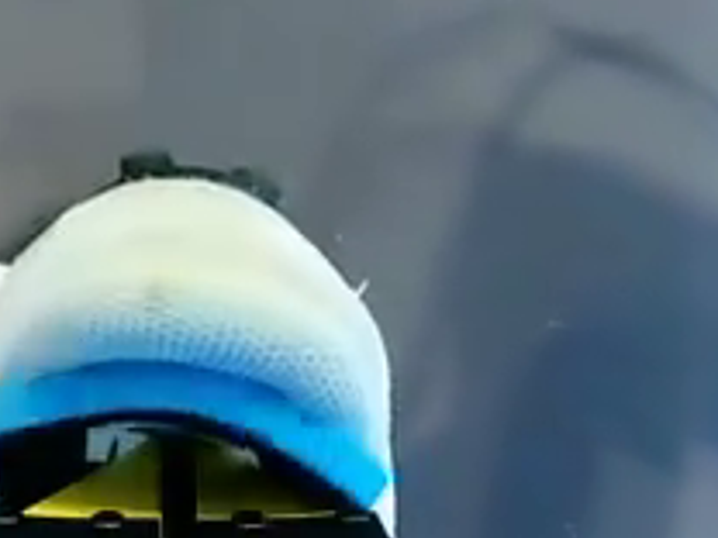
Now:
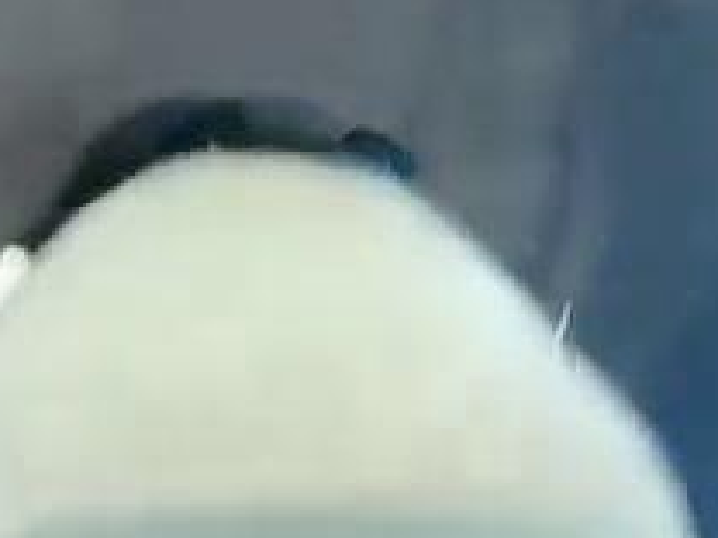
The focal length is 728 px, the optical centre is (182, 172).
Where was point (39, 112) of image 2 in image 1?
[41, 152]
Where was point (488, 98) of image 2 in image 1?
[408, 166]
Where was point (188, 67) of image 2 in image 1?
[163, 126]
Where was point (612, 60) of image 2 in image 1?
[521, 139]
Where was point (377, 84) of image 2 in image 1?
[315, 150]
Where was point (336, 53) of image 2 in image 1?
[283, 123]
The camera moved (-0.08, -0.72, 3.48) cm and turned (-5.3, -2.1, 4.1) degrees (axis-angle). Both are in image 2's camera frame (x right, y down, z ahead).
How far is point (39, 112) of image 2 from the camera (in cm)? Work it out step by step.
Same point in image 1: (41, 152)
Lens distortion: small
Corrected for the turn = (41, 152) rotated by (5.3, 2.1, -4.1) degrees = (64, 94)
Shift in x = 64 - 39 = 25 px
Pixels from centre = 64 - 182 = -118 px
Depth = (focal length * move right - pixels from centre * move ahead) / shift = (728 * (-0.08) - (-118) * 3.48) / 25 = (-58.24 - (-410.64)) / 25 = 352.4 / 25 = 14.1 cm
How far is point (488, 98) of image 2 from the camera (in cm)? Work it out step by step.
Same point in image 1: (408, 166)
Lens distortion: too large to triangulate
Depth: about 14.7 cm
